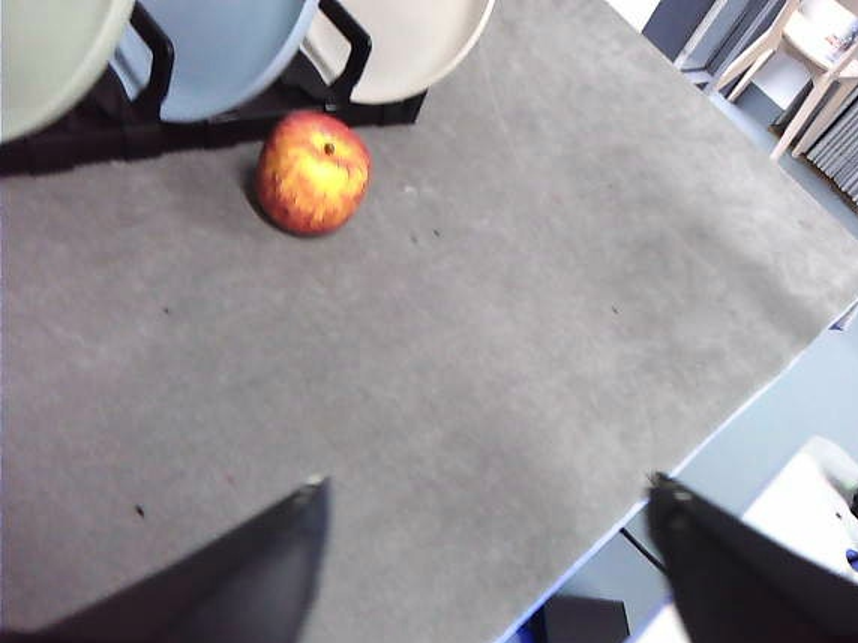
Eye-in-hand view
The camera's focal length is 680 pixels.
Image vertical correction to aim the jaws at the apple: up
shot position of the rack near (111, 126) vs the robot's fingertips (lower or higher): higher
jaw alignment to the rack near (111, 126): 235 mm to the left, then 59 mm up
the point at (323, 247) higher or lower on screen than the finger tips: higher
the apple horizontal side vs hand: left
